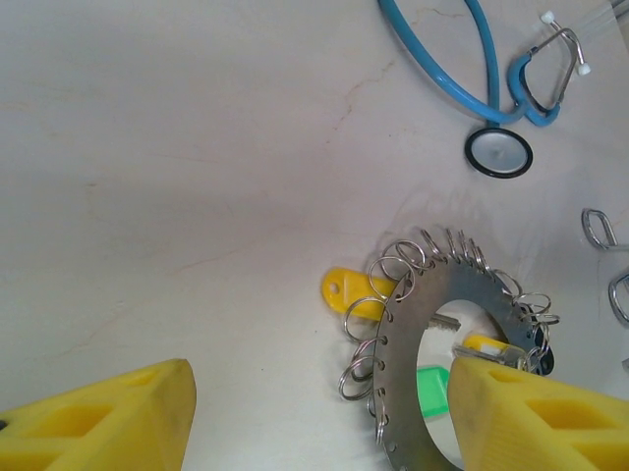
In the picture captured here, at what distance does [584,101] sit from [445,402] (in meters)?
0.402

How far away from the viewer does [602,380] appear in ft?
0.941

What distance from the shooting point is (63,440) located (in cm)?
6.1

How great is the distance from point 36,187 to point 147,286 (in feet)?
0.166

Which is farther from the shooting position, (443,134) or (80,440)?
(443,134)

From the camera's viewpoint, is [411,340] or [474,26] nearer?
[411,340]

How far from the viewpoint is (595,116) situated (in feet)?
1.413

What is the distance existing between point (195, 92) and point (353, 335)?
0.135 m

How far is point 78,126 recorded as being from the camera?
0.146 metres

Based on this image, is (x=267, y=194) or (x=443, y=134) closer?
(x=267, y=194)

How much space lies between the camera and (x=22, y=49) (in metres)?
0.144

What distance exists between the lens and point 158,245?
0.490ft

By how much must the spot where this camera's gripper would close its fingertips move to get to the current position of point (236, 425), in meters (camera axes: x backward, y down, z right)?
(-0.052, 0.037, -0.031)

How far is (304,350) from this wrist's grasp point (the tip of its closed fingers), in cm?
7.7

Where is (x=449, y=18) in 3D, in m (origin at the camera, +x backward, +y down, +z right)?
(-0.321, -0.182, 0.113)

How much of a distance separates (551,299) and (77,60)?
32.1 centimetres

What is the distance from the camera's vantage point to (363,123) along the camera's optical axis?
22.9cm

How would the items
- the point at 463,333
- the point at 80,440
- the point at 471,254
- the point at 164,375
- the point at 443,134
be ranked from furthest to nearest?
the point at 443,134 > the point at 471,254 > the point at 463,333 > the point at 164,375 > the point at 80,440

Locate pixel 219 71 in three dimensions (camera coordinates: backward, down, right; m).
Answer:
(-0.187, -0.080, -0.046)

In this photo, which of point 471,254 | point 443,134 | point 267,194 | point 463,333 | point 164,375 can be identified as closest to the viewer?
point 164,375

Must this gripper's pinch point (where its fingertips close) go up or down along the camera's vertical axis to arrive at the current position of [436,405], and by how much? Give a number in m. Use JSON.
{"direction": "down", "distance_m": 0.051}

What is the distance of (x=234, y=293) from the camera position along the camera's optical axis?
16.0 centimetres

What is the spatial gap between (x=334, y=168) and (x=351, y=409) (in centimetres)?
12.0

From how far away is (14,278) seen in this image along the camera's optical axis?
123 mm

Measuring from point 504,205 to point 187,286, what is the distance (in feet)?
0.771

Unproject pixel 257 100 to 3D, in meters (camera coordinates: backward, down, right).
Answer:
(-0.193, -0.067, -0.029)

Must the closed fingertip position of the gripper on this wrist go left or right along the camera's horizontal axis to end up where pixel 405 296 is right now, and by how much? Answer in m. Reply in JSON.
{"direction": "right", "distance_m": 0.044}
